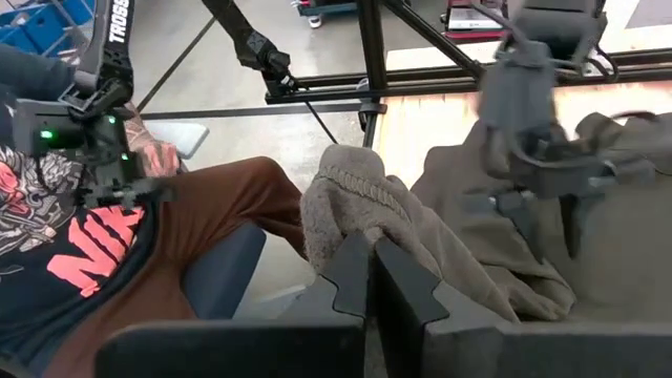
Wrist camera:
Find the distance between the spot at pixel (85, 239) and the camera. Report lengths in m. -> 0.643 m.
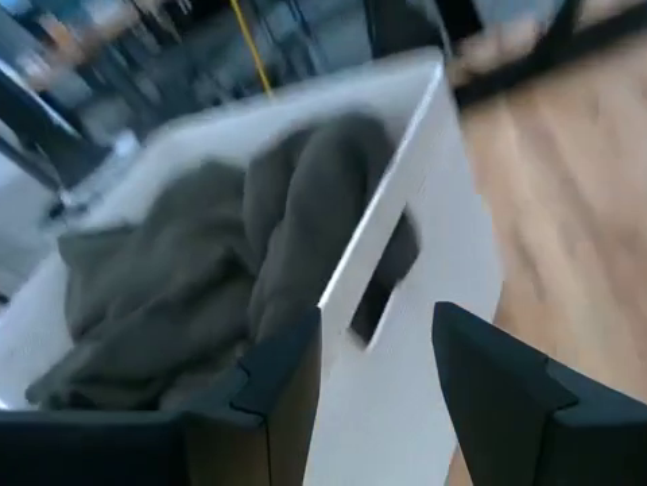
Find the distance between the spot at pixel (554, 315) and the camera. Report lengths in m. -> 0.360 m.
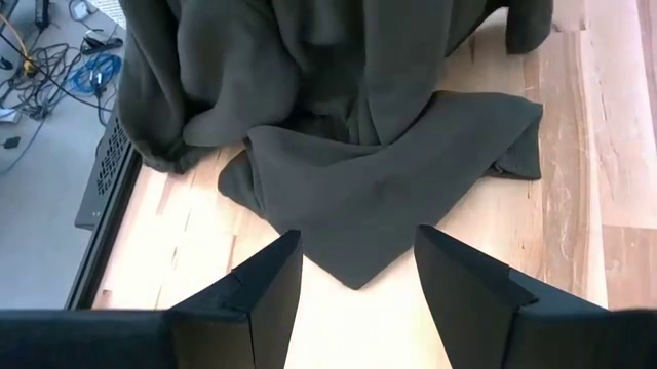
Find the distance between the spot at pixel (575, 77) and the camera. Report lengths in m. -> 0.333 m.
